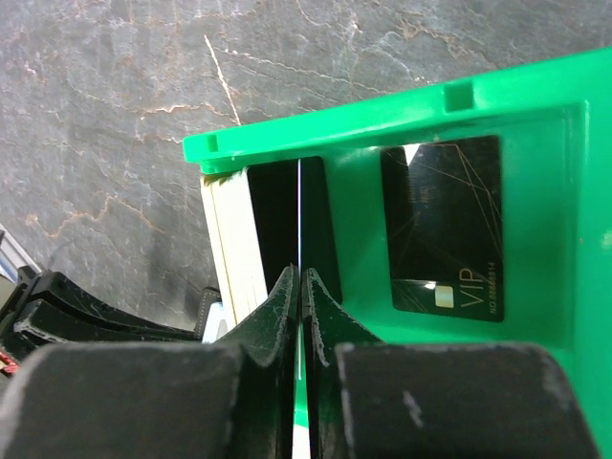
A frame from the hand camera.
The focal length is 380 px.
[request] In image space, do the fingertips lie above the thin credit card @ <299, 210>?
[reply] no
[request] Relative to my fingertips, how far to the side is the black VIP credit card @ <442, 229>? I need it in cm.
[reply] right by 6.8
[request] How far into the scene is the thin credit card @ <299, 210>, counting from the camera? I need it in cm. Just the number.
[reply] 18.9
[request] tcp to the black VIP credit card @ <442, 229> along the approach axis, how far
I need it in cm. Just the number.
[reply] 3.1
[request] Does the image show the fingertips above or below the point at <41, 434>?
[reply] above
